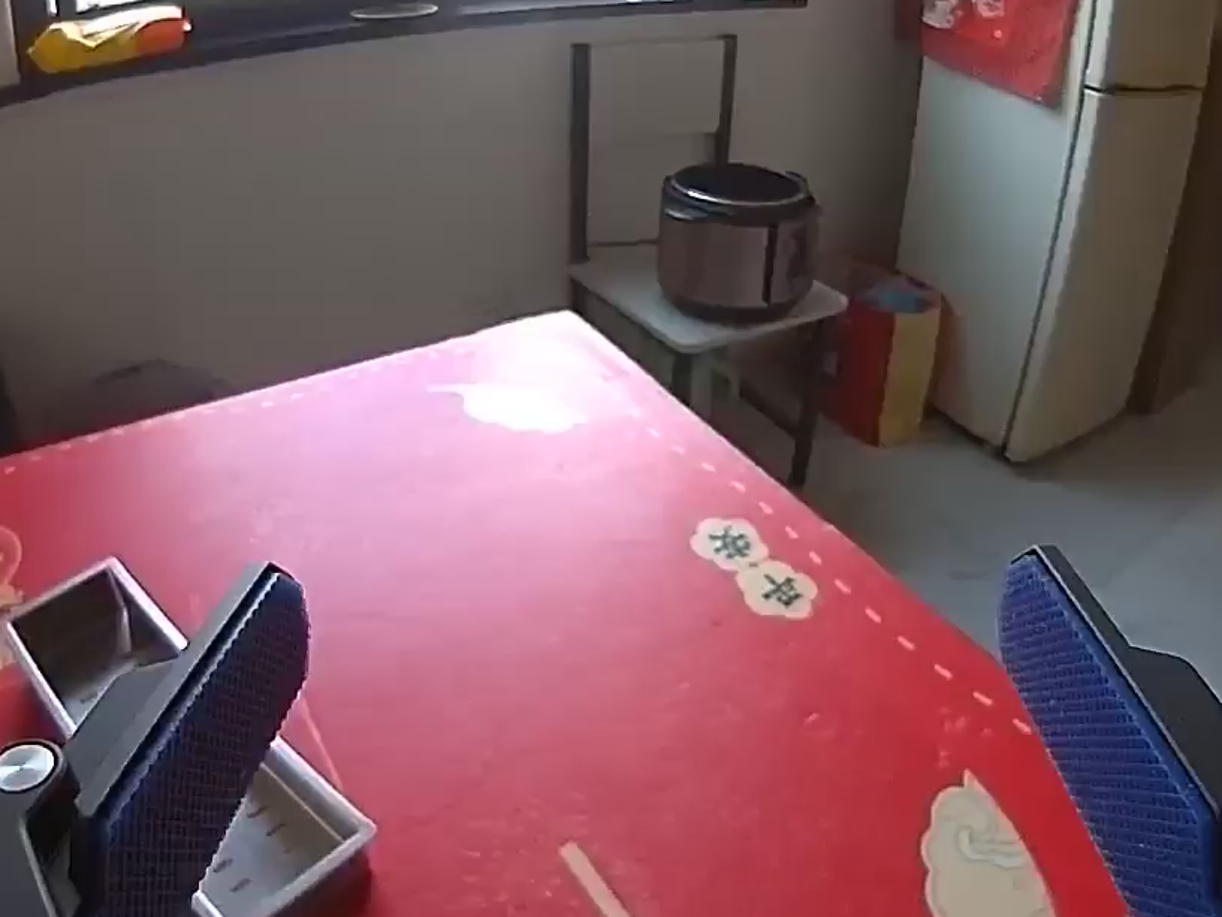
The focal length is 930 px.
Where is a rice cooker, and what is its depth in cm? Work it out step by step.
Position in the image: (738, 229)
Endpoints: (658, 234), (814, 249)
Size in the image = √((814 − 658)² + (249 − 234)²) = 157 px
True size ≈ 26.6 cm
Distance from the camera = focal length × true size / size in the image = 930 × 26.6 / 157 = 157.6 cm
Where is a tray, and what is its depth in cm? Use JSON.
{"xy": [298, 836], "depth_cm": 40.5}
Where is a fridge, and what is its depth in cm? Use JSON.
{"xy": [1037, 216], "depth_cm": 173.7}
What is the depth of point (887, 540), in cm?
174.5
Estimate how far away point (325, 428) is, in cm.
74.3
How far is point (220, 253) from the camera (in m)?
1.403
